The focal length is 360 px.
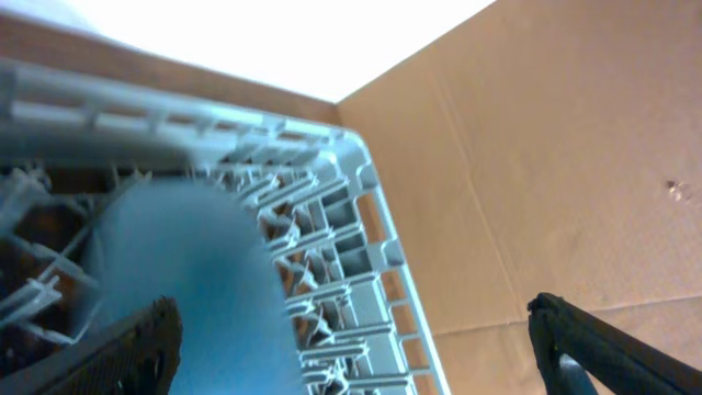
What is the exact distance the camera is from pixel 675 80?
1.203 feet

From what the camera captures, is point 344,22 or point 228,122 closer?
point 228,122

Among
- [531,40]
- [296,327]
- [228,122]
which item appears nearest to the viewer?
[228,122]

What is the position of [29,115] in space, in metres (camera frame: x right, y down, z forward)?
(-0.181, -0.045, 0.201)

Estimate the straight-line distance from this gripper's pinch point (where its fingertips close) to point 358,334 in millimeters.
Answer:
337

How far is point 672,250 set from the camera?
0.377 m

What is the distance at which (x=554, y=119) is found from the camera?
0.433 meters

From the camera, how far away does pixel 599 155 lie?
1.341ft

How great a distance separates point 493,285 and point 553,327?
0.438 m

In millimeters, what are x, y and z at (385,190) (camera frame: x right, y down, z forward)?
(61, -8, 576)

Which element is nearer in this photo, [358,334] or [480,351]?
[358,334]

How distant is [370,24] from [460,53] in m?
0.143

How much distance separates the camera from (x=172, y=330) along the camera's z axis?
9.2cm

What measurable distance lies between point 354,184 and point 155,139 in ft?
0.758

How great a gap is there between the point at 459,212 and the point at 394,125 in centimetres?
16.8

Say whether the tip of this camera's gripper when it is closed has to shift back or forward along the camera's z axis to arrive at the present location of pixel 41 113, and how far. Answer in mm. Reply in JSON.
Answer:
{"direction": "forward", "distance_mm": 108}

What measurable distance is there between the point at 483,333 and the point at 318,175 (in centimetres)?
32.0

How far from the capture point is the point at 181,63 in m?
0.394

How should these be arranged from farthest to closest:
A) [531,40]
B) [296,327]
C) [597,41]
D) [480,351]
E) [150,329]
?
1. [480,351]
2. [531,40]
3. [597,41]
4. [296,327]
5. [150,329]

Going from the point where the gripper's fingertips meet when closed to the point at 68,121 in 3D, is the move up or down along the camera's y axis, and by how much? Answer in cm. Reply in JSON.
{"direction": "up", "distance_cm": 8.1}

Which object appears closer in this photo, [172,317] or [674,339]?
[172,317]

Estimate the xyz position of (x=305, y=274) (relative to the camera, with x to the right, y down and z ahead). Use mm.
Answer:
(-47, 89, 399)

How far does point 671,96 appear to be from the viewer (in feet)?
1.212

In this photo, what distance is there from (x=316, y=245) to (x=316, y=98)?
275 millimetres

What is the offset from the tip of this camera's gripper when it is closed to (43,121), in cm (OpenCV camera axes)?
(-18.1, -7.9, 11.5)

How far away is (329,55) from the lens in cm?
47.5

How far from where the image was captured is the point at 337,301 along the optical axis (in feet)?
1.379
